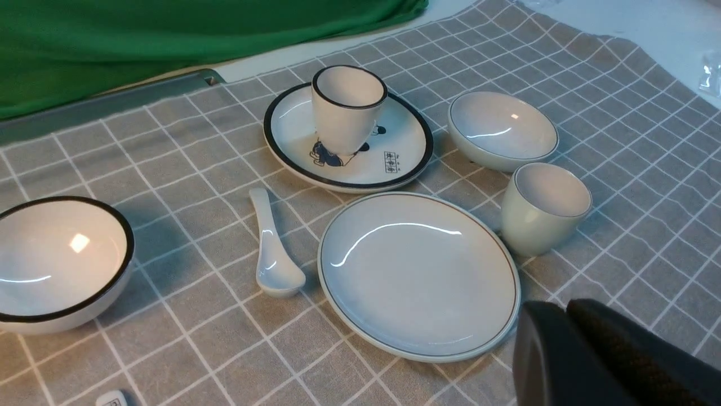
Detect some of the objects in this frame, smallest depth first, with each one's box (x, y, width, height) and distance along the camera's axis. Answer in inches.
- white bowl: [0, 196, 135, 138], 15.6 in
- white ceramic spoon: [249, 188, 57, 110], 17.0 in
- white plate: [318, 192, 202, 171], 18.1 in
- white cup: [501, 162, 91, 95], 19.5 in
- green cloth: [0, 0, 428, 120], 20.3 in
- white cup: [311, 65, 77, 91], 21.0 in
- white plate: [264, 83, 169, 110], 23.0 in
- white bowl: [448, 91, 111, 81], 24.9 in

